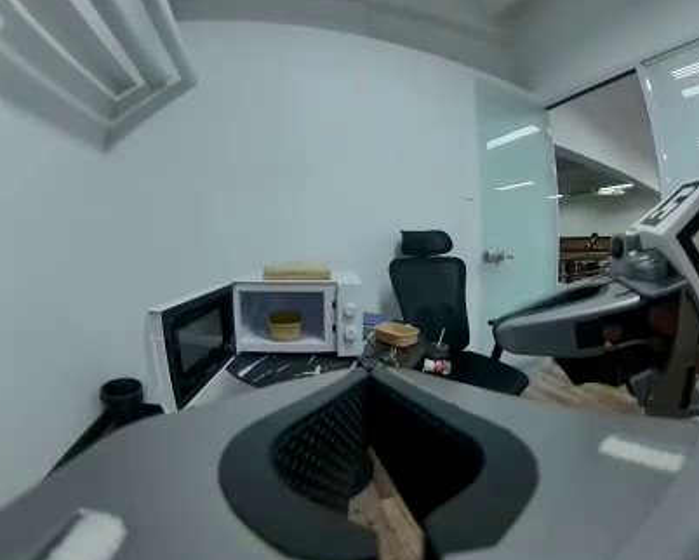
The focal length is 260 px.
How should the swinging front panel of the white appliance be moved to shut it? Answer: Push it gently by its outer edge
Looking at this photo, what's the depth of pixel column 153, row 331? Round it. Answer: roughly 0.5 m
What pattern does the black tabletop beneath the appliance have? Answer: White marble-like streaks
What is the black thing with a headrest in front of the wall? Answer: An office chair
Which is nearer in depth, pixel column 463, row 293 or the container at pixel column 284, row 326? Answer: the container at pixel column 284, row 326
